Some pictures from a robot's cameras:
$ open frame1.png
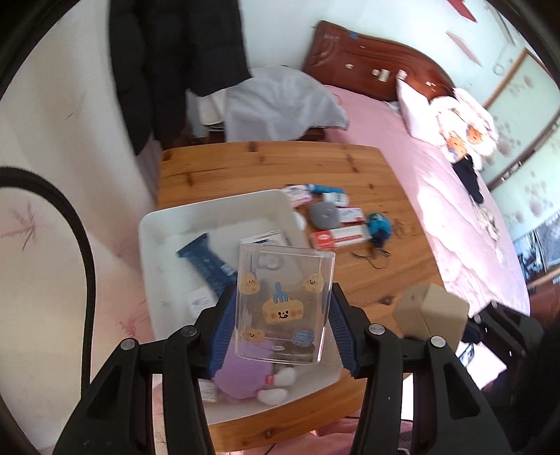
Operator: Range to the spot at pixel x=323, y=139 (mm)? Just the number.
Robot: 854
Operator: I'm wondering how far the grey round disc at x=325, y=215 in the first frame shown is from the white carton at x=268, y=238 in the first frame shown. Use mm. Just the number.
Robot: 130
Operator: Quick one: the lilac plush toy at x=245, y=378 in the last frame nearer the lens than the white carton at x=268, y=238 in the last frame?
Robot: yes
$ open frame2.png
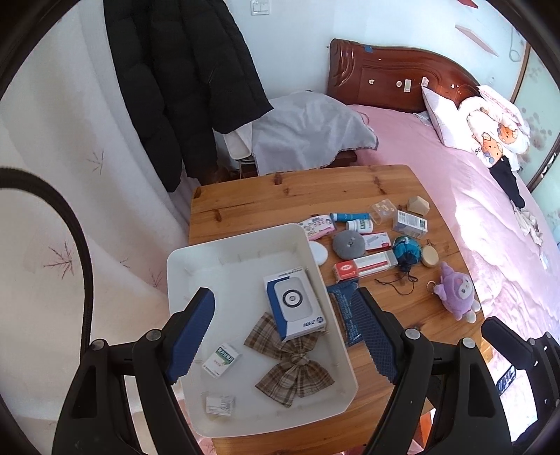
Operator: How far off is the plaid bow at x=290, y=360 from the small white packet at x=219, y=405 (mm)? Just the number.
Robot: 151
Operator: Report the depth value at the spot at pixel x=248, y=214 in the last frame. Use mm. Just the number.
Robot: 513
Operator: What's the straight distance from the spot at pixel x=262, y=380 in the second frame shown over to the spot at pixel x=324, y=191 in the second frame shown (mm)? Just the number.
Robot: 446
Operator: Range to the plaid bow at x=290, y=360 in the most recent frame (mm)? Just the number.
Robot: 318
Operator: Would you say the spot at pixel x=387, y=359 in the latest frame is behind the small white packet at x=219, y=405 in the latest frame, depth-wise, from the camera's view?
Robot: no
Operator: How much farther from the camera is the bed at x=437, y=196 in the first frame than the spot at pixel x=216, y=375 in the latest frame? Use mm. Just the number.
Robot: 530
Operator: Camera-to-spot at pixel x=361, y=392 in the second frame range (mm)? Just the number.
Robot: 287
